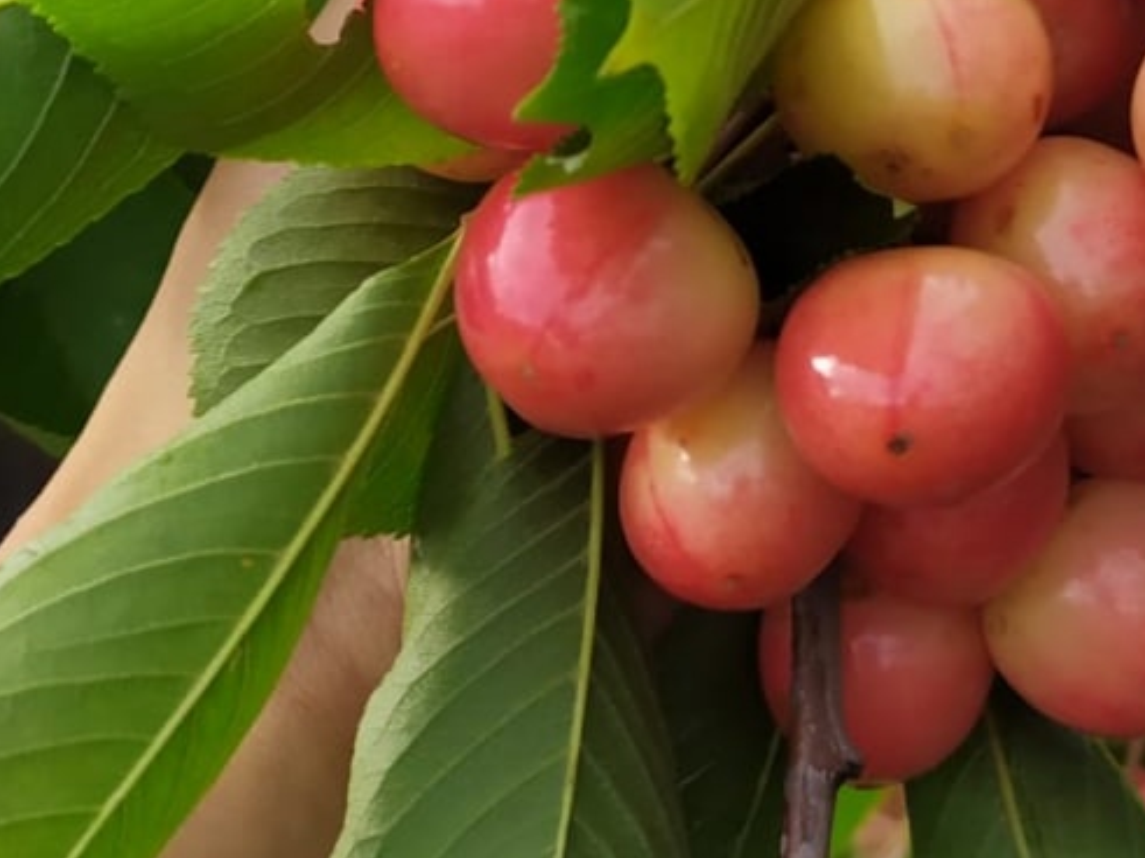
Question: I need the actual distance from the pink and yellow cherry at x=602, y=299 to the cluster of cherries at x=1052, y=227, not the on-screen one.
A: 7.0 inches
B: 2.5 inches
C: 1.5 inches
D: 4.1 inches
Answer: C: 1.5 inches

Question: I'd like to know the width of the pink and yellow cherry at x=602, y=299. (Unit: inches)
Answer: 0.9 inches.

